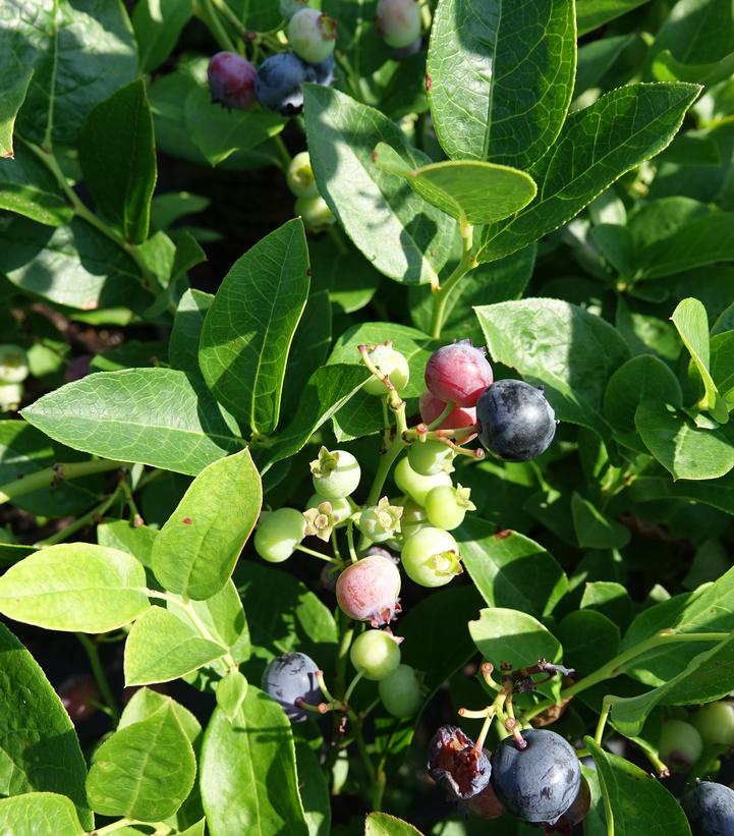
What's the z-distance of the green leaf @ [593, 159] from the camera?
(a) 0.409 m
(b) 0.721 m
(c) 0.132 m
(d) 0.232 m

d

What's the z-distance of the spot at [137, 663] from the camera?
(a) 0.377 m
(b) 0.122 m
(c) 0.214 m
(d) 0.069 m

c

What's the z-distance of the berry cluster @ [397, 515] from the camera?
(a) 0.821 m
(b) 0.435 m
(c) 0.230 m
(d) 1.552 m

c

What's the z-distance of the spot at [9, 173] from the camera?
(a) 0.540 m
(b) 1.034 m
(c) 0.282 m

c

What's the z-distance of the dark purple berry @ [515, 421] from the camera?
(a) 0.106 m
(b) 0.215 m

b

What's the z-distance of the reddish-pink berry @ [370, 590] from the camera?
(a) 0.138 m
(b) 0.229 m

b

